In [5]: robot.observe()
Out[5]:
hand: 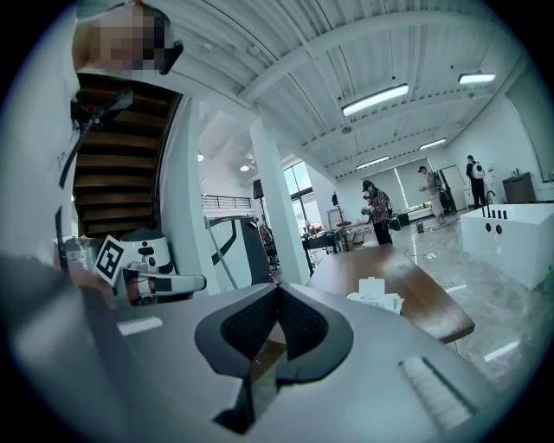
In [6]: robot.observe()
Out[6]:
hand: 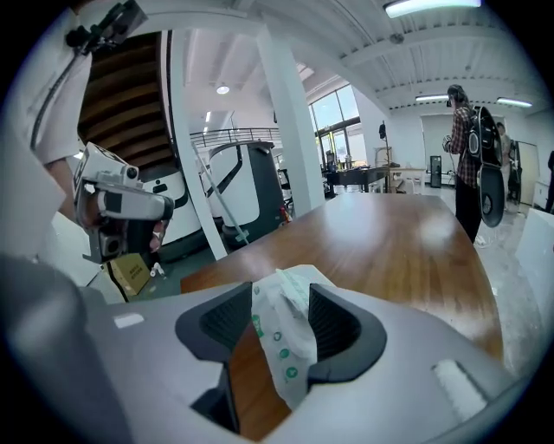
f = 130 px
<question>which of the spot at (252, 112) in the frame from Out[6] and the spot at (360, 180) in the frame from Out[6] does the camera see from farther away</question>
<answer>The spot at (252, 112) in the frame from Out[6]</answer>
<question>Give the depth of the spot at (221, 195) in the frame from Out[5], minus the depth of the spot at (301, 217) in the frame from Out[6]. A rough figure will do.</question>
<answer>6.4m</answer>
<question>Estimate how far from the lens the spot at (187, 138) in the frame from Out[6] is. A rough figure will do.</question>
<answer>0.7m</answer>
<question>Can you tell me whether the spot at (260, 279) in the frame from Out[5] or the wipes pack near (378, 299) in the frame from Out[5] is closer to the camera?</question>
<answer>The wipes pack near (378, 299) in the frame from Out[5]</answer>
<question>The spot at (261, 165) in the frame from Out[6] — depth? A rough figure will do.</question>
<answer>1.3m</answer>
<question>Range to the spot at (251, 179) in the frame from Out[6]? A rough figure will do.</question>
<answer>1.2m</answer>
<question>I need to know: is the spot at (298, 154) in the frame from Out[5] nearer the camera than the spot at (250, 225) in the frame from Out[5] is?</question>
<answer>Nope</answer>
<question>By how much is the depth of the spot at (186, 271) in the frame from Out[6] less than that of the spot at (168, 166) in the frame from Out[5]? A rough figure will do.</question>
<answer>0.3m</answer>
